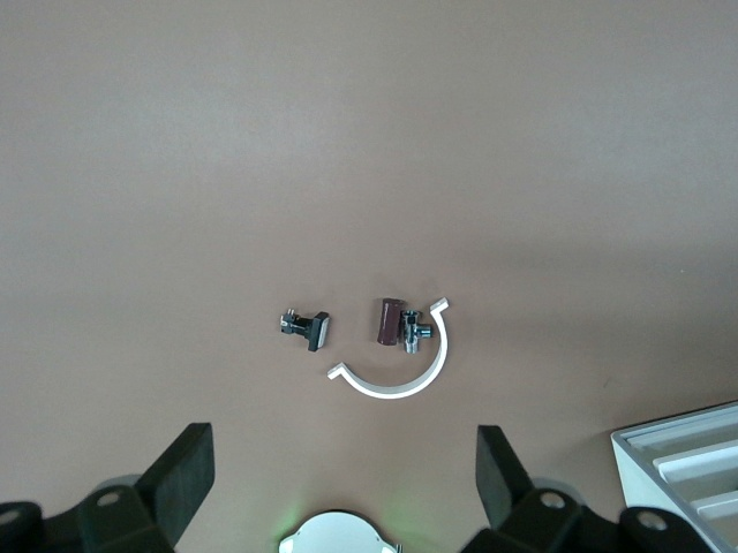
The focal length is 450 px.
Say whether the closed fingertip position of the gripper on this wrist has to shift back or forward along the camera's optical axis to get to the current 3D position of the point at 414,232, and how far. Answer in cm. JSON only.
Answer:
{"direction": "forward", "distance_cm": 44.5}

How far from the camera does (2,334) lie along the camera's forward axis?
0.663 meters

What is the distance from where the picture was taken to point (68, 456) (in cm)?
70.5

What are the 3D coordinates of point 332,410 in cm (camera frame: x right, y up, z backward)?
(-6.0, -19.4, -67.1)

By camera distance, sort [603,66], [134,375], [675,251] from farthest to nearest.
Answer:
[134,375], [675,251], [603,66]

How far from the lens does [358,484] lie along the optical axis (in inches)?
27.45

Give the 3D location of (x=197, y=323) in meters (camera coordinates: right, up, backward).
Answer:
(-0.254, -0.061, -0.649)

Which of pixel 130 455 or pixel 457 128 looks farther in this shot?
pixel 130 455

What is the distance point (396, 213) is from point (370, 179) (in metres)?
0.057

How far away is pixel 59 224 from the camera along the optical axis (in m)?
0.624

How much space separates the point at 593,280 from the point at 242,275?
48.9cm

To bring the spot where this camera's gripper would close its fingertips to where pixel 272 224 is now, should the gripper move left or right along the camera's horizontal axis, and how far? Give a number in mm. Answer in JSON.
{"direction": "left", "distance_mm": 127}

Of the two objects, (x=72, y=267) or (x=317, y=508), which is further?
(x=317, y=508)

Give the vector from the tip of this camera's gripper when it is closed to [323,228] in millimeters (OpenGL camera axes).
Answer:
(-57, 135, -448)

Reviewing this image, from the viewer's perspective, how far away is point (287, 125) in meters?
0.585

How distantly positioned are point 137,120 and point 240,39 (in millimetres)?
174

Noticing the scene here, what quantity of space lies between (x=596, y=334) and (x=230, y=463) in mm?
585

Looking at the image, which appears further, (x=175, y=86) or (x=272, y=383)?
(x=272, y=383)

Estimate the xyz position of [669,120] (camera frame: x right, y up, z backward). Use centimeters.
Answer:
(38.0, 20.6, -56.7)

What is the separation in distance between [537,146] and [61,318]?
2.352 ft

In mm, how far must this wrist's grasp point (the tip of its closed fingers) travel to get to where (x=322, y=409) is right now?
527

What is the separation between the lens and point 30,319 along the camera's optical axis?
65.6cm

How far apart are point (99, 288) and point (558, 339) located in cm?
66.4

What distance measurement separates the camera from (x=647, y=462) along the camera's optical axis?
1.909 ft

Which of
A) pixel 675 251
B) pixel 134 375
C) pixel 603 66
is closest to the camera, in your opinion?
pixel 603 66

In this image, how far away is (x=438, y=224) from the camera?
606mm

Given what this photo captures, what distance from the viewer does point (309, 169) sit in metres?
0.596
